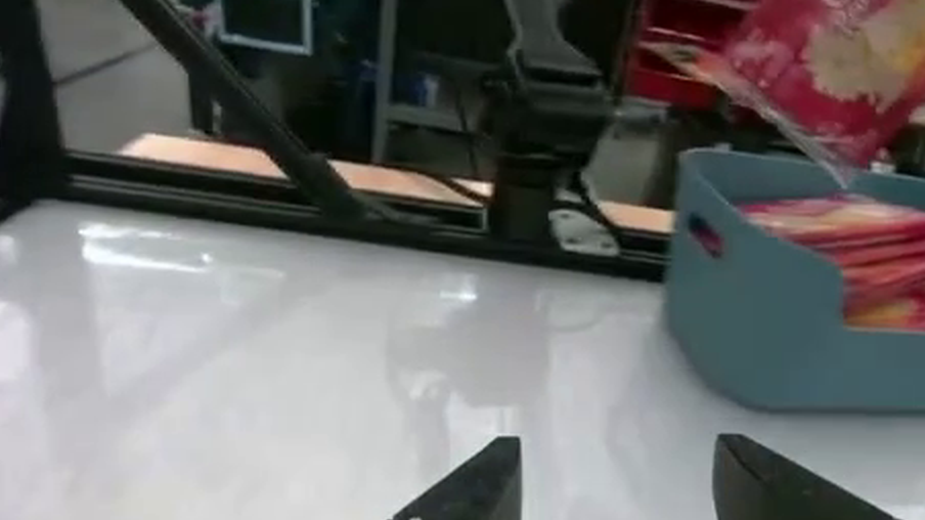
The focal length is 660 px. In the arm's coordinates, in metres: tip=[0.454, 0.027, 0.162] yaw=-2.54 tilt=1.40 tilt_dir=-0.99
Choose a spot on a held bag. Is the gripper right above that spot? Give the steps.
Held bag: pixel (876, 50)
Spot straight below the gripper: below the picture
Gap right in the picture: about 0.146 m
Gap up in the picture: about 0.277 m
Picture right, in the arm's axes = (cos(yaw), sin(yaw)) = (cos(-2.54), sin(-2.54)) = (-0.824, -0.566)
Picture up, in the arm's axes = (-sin(yaw), cos(yaw)) = (0.566, -0.824)
Move = gap right * picture right + gap up * picture up = 0.146 * (-0.824, -0.566) + 0.277 * (0.566, -0.824) = (0.036, -0.311) m
New position = tip + move = (0.454, 0.027) + (0.036, -0.311) = (0.490, -0.284) m
Distance to move = sqrt(0.036^2 + (-0.311)^2) = 0.313 m
Lined up (within 0.02 m)? 0.313 >= 0.02, so no
